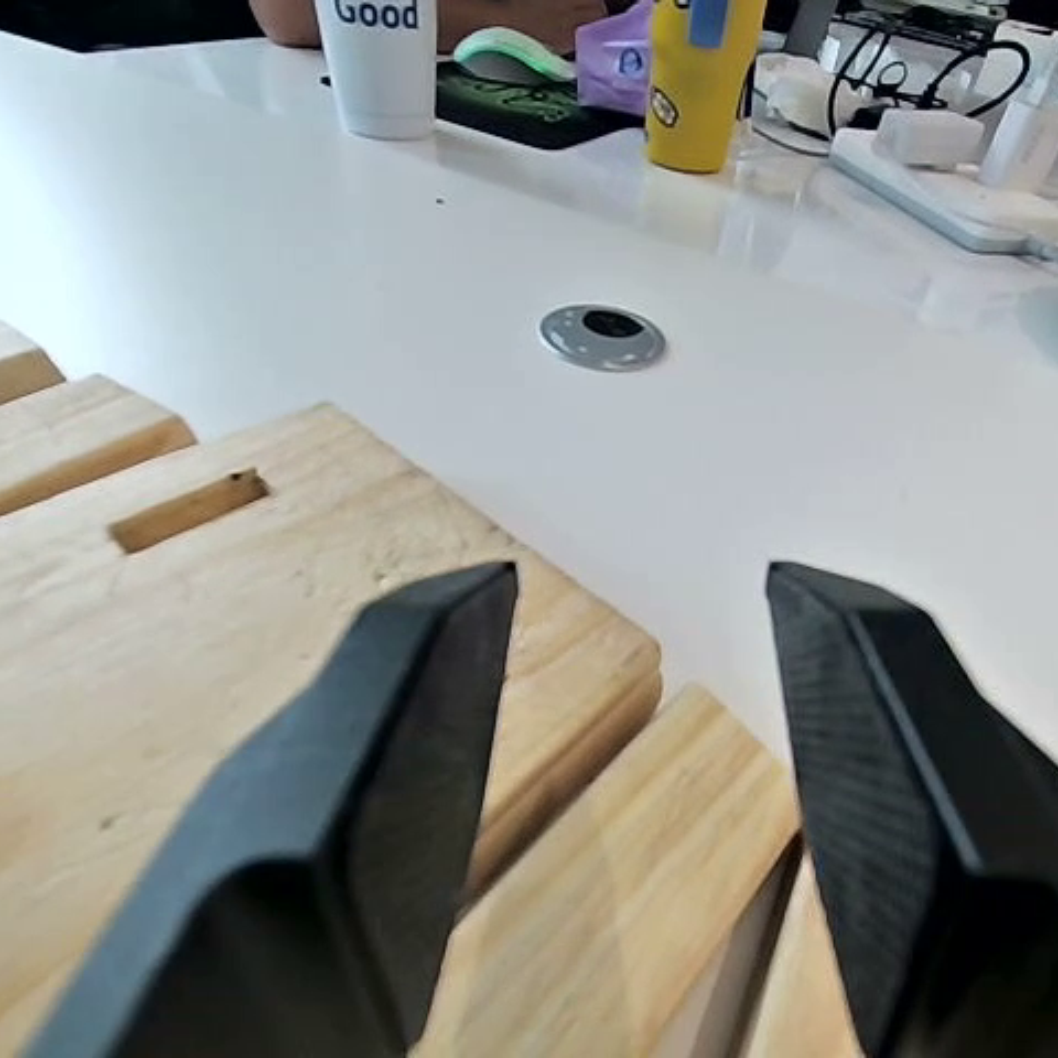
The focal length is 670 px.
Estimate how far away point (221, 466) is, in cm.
17.3
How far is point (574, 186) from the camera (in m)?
0.465
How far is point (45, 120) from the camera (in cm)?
41.6
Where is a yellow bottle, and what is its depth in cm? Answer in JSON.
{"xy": [704, 38], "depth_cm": 46.0}
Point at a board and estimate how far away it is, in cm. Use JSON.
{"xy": [576, 959], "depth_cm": 10.7}
